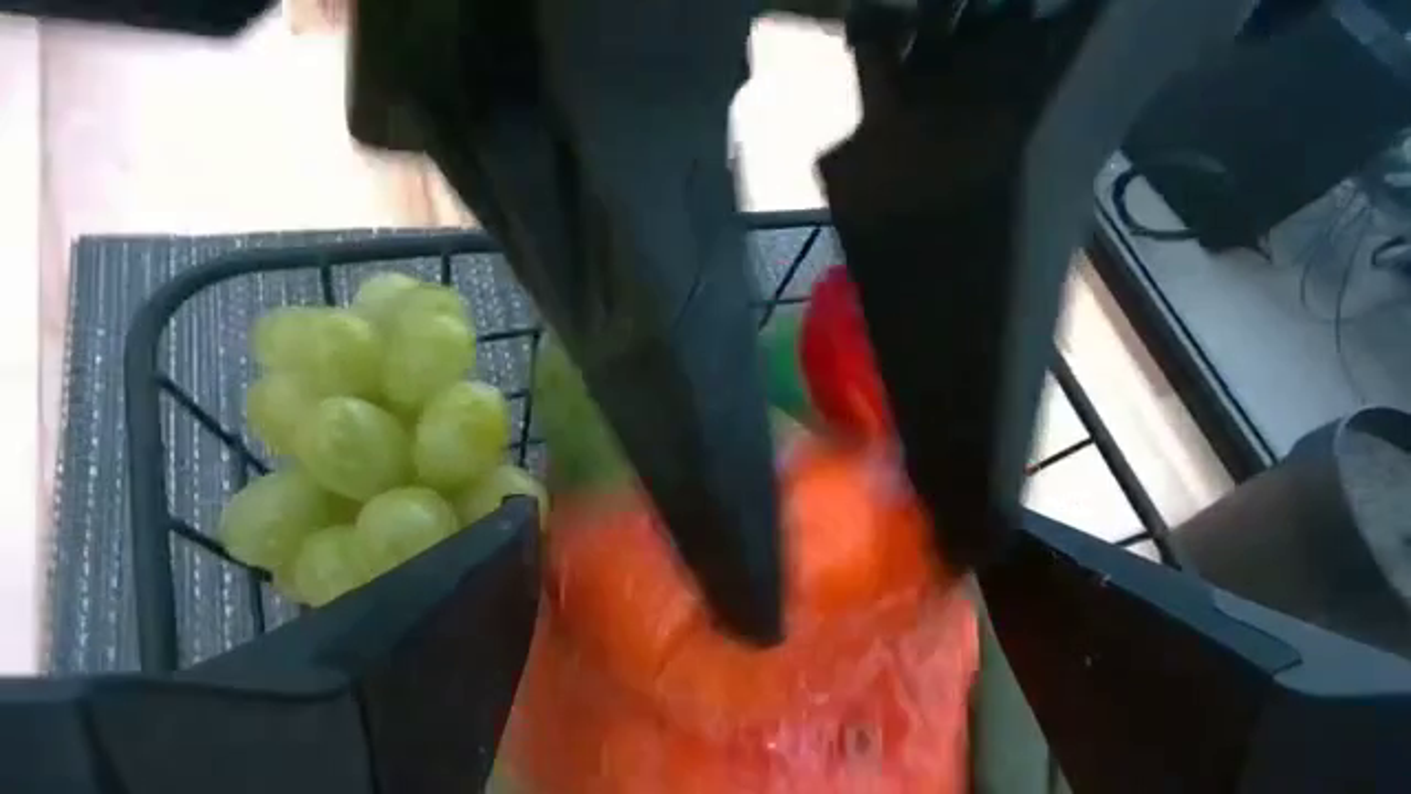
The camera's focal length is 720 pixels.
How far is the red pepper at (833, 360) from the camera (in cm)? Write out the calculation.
Actual span ≈ 1.2 cm
Opposite edges: (802, 369), (872, 349)
Apparent span = sqrt((872 - 802)^2 + (369 - 349)^2) = 73 px
Distance from the camera = focal length * actual span / apparent span = 720 * 1.2 / 73 = 11.8 cm
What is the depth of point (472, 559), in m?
0.081
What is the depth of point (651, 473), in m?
0.082
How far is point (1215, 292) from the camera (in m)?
2.056
